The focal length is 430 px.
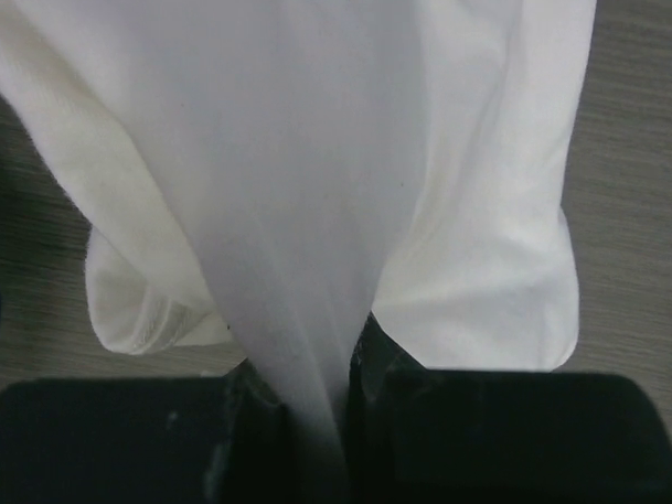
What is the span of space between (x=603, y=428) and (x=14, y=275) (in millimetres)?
313

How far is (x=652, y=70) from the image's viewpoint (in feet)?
0.711

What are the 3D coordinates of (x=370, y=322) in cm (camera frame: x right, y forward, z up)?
(0.9, 11.8, -1.9)

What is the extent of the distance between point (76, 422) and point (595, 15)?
0.264 meters

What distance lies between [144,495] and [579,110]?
25.7 centimetres

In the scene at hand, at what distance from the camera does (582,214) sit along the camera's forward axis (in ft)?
0.791

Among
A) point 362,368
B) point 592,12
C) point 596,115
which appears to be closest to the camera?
point 362,368

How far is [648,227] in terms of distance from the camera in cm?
24.3

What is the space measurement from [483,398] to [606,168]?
0.248 meters

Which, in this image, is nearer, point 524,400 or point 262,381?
point 524,400

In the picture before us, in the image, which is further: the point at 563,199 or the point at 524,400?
the point at 563,199

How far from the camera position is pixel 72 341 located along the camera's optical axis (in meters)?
0.274

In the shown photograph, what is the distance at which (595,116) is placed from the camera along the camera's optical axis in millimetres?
224

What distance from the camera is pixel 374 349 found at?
0.096m

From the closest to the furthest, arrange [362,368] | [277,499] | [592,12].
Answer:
[277,499], [362,368], [592,12]

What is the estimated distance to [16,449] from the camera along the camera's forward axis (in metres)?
0.031

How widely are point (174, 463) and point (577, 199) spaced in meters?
0.258

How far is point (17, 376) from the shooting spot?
28.4 cm

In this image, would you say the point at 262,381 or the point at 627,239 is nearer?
the point at 262,381

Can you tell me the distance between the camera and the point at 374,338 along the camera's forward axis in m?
0.104

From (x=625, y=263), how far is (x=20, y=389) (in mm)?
290

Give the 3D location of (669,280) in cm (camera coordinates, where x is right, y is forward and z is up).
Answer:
(19.9, 25.2, -1.7)

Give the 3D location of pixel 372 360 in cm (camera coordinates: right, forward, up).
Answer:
(0.8, 9.0, -2.3)
